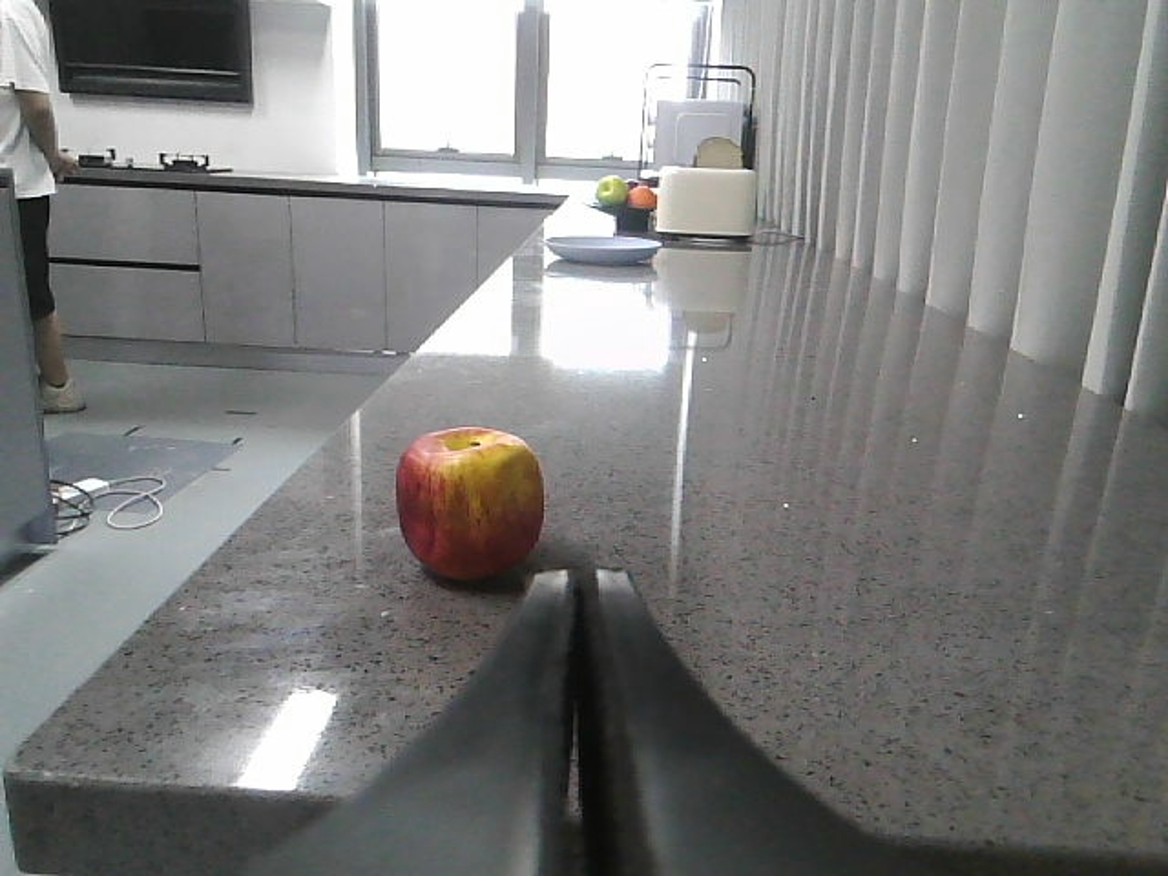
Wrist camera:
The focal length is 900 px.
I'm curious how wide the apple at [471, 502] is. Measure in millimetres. Something like 70 millimetres.
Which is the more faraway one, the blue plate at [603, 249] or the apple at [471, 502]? The blue plate is the more distant one.
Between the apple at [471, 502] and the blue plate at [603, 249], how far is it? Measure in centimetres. Roughly 126 centimetres.
